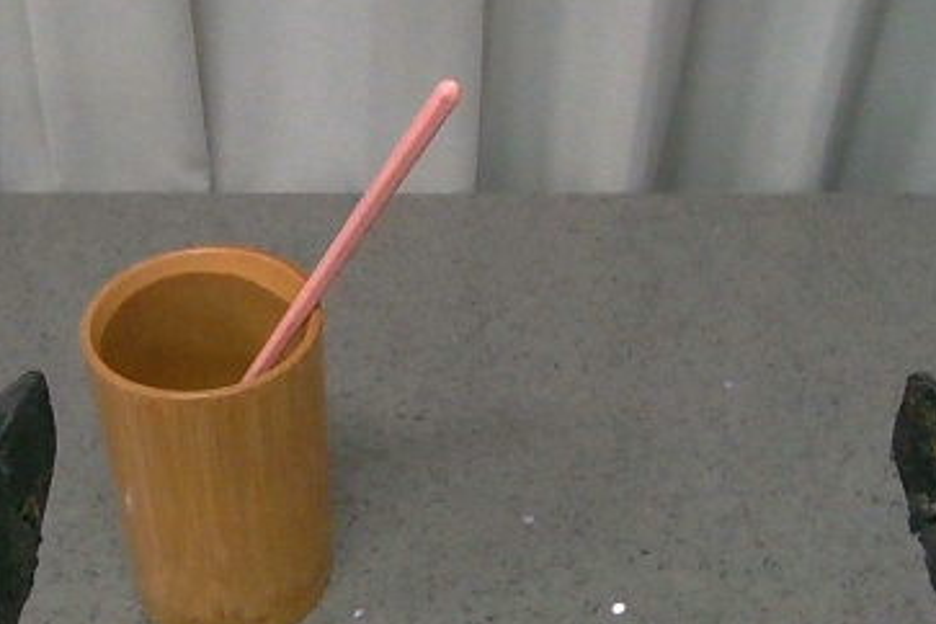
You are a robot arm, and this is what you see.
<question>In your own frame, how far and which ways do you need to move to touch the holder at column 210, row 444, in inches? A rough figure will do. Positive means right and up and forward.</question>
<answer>-2, -7, +6</answer>
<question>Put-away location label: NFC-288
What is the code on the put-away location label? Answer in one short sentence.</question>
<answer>The put-away location label is NFC-288.</answer>
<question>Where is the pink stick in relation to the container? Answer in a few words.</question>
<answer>Inside it, leaning on the rim</answer>
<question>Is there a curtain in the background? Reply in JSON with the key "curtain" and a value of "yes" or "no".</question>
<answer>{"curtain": "yes"}</answer>
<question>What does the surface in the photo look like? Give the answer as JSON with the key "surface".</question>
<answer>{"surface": "grey and speckled"}</answer>
